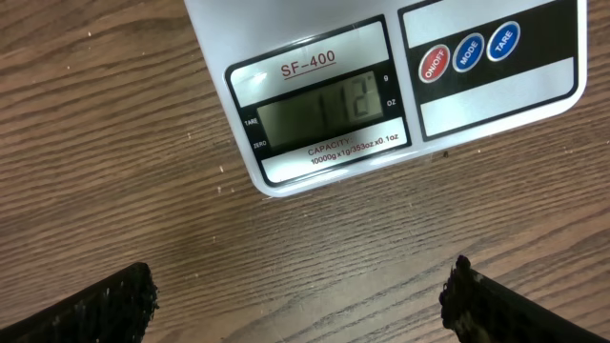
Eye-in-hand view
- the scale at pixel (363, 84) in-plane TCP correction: Right: 2.5 cm, up: 4.8 cm.
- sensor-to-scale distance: 13.0 cm.
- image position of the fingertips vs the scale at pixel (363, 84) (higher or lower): Lower.
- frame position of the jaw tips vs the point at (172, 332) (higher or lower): Higher.
